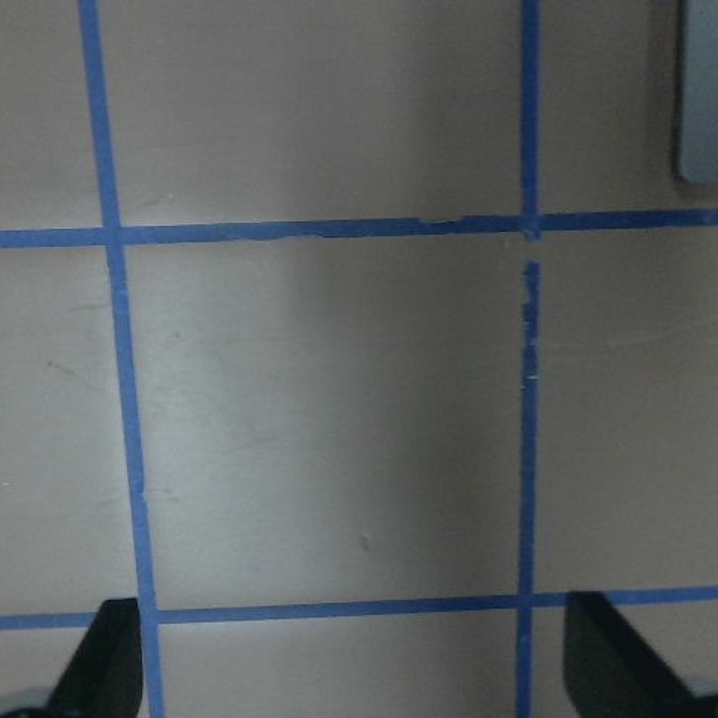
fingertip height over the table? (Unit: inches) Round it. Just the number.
10
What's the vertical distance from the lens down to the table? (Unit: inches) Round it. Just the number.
16
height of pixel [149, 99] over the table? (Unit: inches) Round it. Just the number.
0
